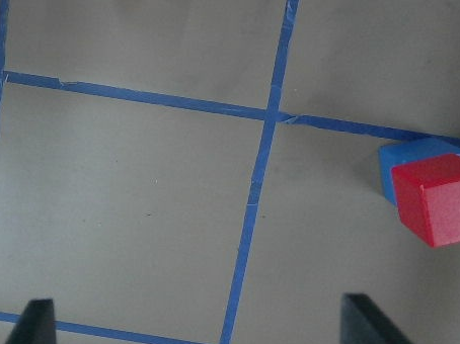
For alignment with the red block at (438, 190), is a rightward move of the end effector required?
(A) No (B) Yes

B

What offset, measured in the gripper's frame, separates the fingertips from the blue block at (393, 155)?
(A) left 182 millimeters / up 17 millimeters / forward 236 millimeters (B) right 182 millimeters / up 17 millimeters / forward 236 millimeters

B

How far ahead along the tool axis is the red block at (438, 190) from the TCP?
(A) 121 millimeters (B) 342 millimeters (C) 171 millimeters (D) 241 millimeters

C

